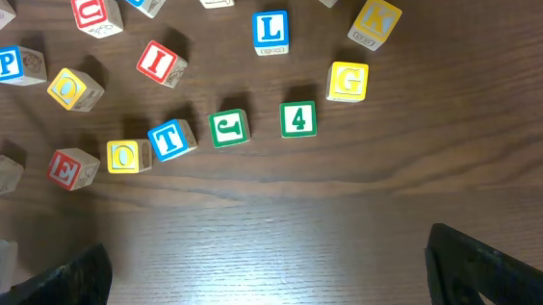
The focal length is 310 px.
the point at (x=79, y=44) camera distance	30.7 cm.
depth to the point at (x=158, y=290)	32.0 cm.
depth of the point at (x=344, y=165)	30.2 cm.
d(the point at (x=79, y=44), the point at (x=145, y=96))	8.9 cm.
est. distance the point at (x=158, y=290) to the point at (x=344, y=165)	22.9 cm.
